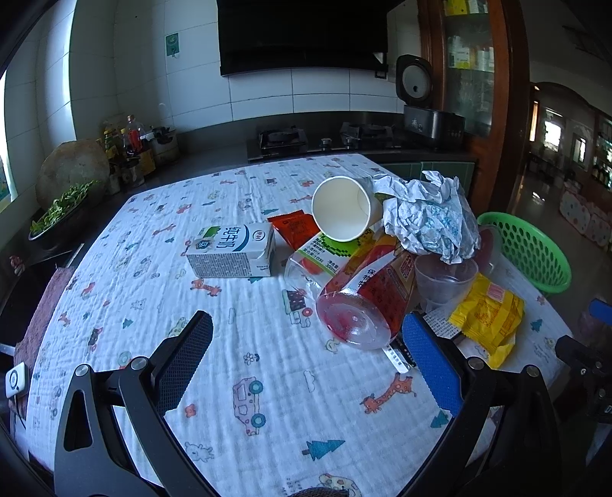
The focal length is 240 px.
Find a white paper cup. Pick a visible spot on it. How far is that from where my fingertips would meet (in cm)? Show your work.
Where the fingertips would meet: pixel (307, 308), depth ≈ 13.1 cm
White paper cup: pixel (344, 213), depth ≈ 24.9 cm
Ahead = object depth − fingertip depth = 24.9 − 13.1 = 11.8 cm
Right of the fingertips ≈ 4.0 cm
Down from the fingertips ≈ -7.0 cm
Distance = √(ahead² + right² + down²) = √(11.8² + 4.0² + (-7.0)²) = 14.3 cm
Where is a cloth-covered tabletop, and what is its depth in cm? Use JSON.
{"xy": [237, 382], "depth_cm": 17.8}
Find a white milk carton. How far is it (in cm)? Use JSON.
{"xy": [233, 250], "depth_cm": 26.7}
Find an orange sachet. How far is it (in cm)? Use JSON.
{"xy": [295, 229], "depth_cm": 32.6}
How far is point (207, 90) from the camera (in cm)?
92.1
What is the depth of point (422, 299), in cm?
20.4
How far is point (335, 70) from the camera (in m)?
1.018
